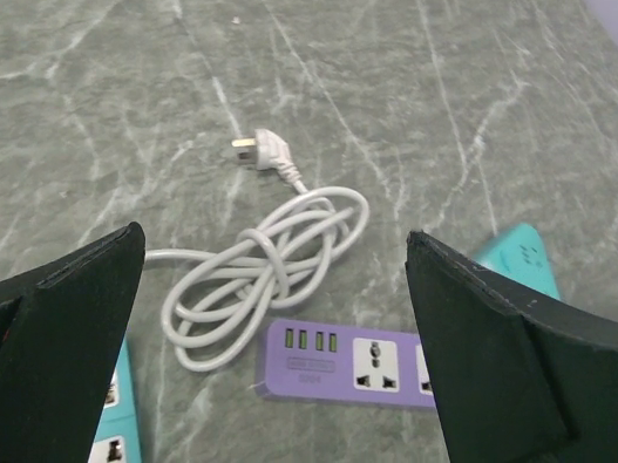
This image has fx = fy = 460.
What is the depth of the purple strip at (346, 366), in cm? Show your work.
True size ≈ 4.8 cm
Opposite edges: (344, 401), (349, 327)
Size in pixels = √((349 − 344)² + (401 − 327)²) = 74 px
Distance from the camera = focal length × true size / size in pixels = 460 × 4.8 / 74 = 29.8 cm
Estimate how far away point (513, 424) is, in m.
0.08
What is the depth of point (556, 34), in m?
0.66
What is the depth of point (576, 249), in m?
0.47
